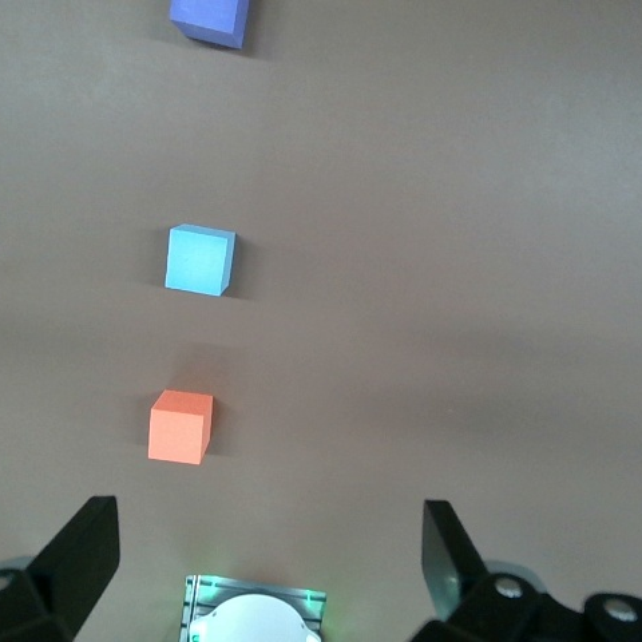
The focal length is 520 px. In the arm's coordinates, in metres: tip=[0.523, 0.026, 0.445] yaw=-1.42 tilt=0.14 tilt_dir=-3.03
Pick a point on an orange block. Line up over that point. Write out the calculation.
Orange block: at (179, 424)
Going straight down, the gripper lands at: (297, 277)
Offset right in the image ≈ -0.135 m
Offset up in the image ≈ -0.155 m
Image right, in the arm's axes = (cos(yaw), sin(yaw)) = (cos(-1.42), sin(-1.42)) = (0.150, -0.989)
Image up, in the arm's axes = (-sin(yaw), cos(yaw)) = (0.989, 0.150)
Move = offset right × image right + offset up × image up = -0.135 × (0.150, -0.989) + (-0.155) × (0.989, 0.150) = (-0.174, 0.110) m
Target = tip + move = (0.523, 0.026) + (-0.174, 0.110) = (0.349, 0.136) m
Length of the move = √((-0.174)² + 0.110²) = 0.206 m
Lined up to begin with (within 0.02 m)? 0.206 ≥ 0.02, so no
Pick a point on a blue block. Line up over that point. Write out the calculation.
Blue block: at (201, 253)
Going straight down, the gripper lands at: (297, 277)
Offset right in the image ≈ -0.098 m
Offset up in the image ≈ 0.037 m
Image right, in the arm's axes = (cos(yaw), sin(yaw)) = (cos(-1.42), sin(-1.42)) = (0.150, -0.989)
Image up, in the arm's axes = (-sin(yaw), cos(yaw)) = (0.989, 0.150)
Move = offset right × image right + offset up × image up = -0.098 × (0.150, -0.989) + 0.037 × (0.989, 0.150) = (0.022, 0.102) m
Target = tip + move = (0.523, 0.026) + (0.022, 0.102) = (0.545, 0.128) m
Length of the move = √(0.022² + 0.102²) = 0.104 m
Lined up to begin with (within 0.02 m)? 0.104 ≥ 0.02, so no
